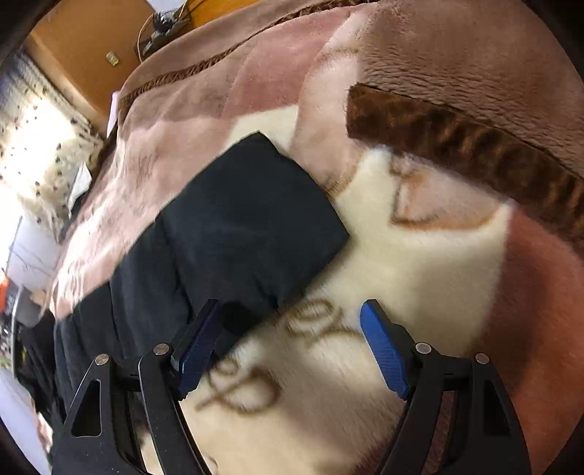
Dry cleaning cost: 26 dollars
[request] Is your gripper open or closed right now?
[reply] It is open.
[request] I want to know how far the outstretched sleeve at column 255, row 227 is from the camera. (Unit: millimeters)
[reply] approx. 140 mm
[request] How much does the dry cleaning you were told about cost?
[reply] 26 dollars
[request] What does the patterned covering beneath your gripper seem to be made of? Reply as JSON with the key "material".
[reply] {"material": "soft, fuzzy fabric"}
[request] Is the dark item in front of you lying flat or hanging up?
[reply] It is lying flat on the patterned surface.
